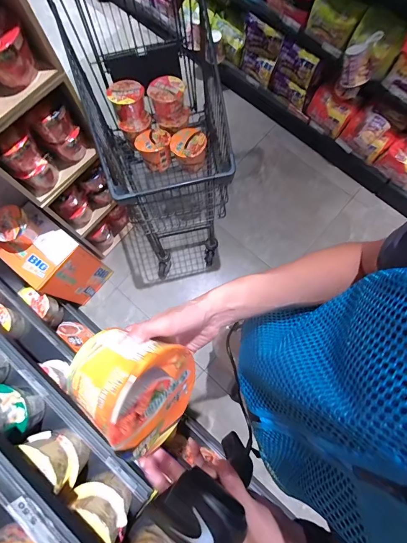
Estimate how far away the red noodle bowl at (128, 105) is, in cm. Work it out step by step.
Edge pixels: (125, 79), (136, 132)
Physical size ≈ 19.7 cm
Apparent size = sqrt((136 - 125)^2 + (132 - 79)^2) = 54 px
Focal length ≈ 300 px
Distance = focal length * physical size / apparent size = 300 * 19.7 / 54 = 109.4 cm
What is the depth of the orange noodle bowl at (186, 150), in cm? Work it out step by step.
Edge pixels: (190, 127), (190, 173)
Physical size ≈ 16.9 cm
Apparent size = 173 - 127 = 46 px
Distance = focal length * physical size / apparent size = 300 * 16.9 / 46 = 110.2 cm
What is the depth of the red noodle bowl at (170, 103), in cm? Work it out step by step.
Edge pixels: (169, 75), (169, 130)
Physical size ≈ 19.9 cm
Apparent size = 130 - 75 = 55 px
Distance = focal length * physical size / apparent size = 300 * 19.9 / 55 = 108.5 cm
